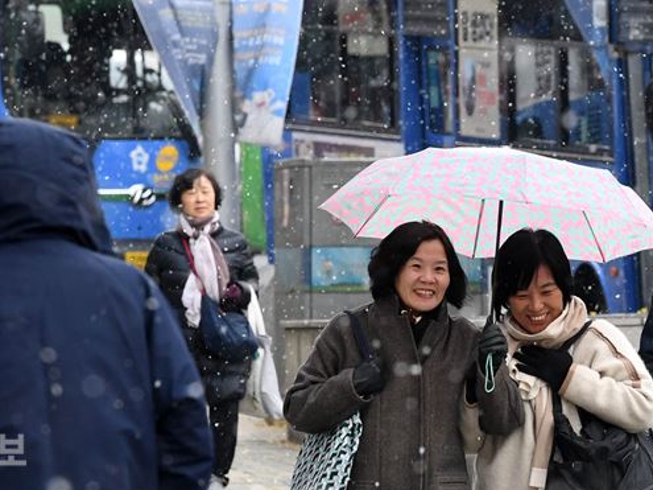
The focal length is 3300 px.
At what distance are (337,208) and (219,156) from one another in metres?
17.5

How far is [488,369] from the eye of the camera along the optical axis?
926 cm

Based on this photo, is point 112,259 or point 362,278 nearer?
point 112,259

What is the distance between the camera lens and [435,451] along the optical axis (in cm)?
936

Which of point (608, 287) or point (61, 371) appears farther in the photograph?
point (608, 287)

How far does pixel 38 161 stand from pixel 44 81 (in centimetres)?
3037

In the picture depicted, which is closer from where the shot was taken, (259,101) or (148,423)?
(148,423)

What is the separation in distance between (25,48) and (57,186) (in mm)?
30214

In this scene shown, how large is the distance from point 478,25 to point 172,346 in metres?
30.4

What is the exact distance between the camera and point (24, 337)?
6.10 m

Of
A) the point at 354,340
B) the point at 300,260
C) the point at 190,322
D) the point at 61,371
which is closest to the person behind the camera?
the point at 61,371

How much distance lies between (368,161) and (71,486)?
1857 cm

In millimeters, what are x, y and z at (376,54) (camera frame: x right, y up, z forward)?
(564, 2136, 37124)

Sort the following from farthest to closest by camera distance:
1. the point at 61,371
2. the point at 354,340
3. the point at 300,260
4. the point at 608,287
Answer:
the point at 608,287, the point at 300,260, the point at 354,340, the point at 61,371

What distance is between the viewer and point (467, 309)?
88.0 ft

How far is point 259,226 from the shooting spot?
36.1m

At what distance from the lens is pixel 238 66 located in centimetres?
2748

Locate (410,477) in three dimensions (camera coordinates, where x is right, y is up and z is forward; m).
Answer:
(0.24, -0.65, 9.31)

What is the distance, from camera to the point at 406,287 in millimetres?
9583

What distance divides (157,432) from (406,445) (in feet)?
9.93

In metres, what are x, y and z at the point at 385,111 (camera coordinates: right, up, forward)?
(0.66, 1.49, 36.81)

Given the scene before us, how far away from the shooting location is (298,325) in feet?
75.6

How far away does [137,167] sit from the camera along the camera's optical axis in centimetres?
3562
